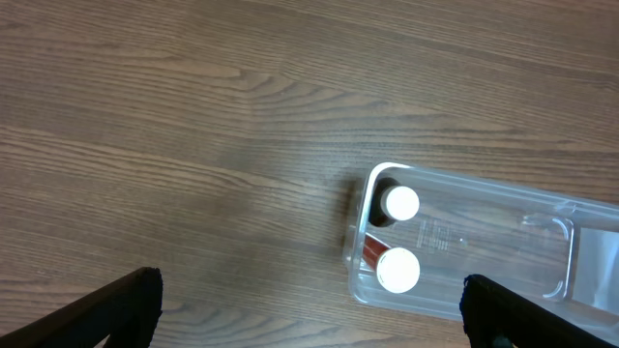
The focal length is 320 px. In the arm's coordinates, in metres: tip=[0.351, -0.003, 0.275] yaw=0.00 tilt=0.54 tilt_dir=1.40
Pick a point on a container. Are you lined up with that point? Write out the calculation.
Container: at (525, 236)
Going straight down, the gripper lands at: (285, 221)
Offset right in the image ≈ 0.308 m
Offset up in the image ≈ -0.020 m
Image right, in the arm's axes = (cos(yaw), sin(yaw)) = (cos(0.00), sin(0.00)) = (1.000, 0.000)
Image up, in the arm's axes = (-sin(yaw), cos(yaw)) = (0.000, 1.000)
Move = offset right * image right + offset up * image up = 0.308 * (1.000, 0.000) + (-0.020) * (0.000, 1.000) = (0.308, -0.020) m
Goal = tip + move = (0.351, -0.003) + (0.308, -0.020) = (0.659, -0.023) m
Distance to move = sqrt(0.308^2 + (-0.020)^2) = 0.309 m
Lined up (within 0.02 m)? 0.309 >= 0.02, so no
